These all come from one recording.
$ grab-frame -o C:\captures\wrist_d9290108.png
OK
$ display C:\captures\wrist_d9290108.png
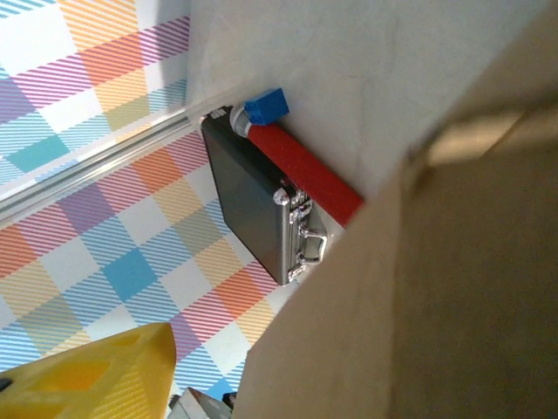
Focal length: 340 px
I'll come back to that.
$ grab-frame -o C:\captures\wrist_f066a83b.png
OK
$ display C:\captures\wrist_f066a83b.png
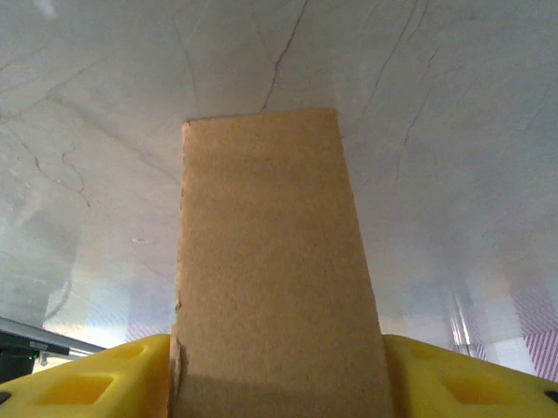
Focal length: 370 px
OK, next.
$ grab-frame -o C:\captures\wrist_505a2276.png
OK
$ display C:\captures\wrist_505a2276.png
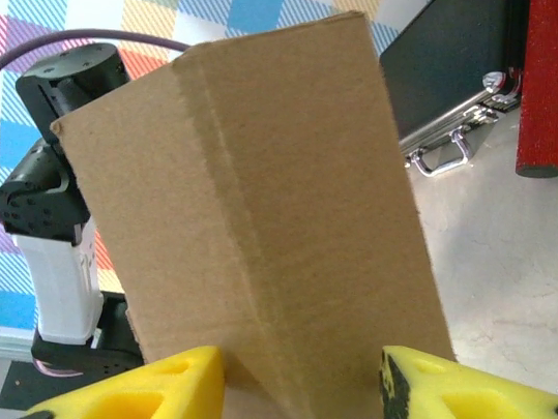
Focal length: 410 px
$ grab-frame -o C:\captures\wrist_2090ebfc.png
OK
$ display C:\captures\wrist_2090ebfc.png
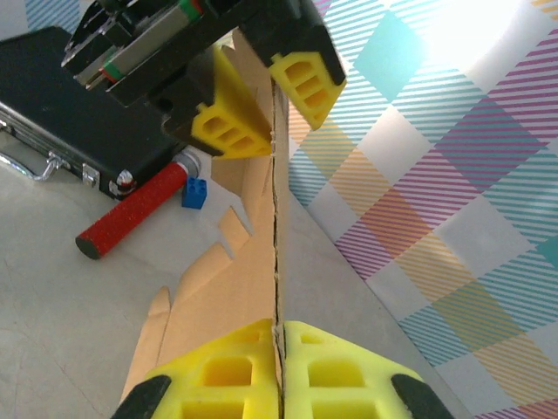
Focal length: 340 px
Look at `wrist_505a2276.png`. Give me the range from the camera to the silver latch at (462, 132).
495 millimeters
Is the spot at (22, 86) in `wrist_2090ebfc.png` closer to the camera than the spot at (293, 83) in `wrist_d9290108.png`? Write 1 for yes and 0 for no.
0
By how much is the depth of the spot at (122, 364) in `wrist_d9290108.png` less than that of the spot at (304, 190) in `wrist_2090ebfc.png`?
594 millimeters
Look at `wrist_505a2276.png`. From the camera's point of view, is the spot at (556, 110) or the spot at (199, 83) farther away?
the spot at (556, 110)
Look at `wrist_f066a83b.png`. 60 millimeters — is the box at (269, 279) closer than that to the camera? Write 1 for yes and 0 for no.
0
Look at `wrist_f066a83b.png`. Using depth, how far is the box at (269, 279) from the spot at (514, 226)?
152 millimeters
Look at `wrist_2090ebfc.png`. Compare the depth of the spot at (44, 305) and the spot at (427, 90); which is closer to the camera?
the spot at (44, 305)
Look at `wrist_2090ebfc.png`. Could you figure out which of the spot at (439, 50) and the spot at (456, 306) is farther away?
the spot at (456, 306)
